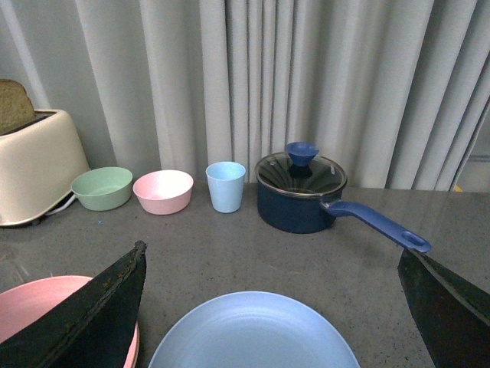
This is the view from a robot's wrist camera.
[request] The light blue plate at pixel column 253, row 333 is the target. Which way does the pink plate at pixel column 38, row 303 have to move in the image to reach it, right or left?
[reply] Right.
[request] Which vertical direction in the image takes the gripper toward the light blue plate at pixel column 253, row 333, down or up?
[reply] Down.
[request] Approaching the pink plate at pixel column 38, row 303: gripper up or down in frame?
[reply] Down.
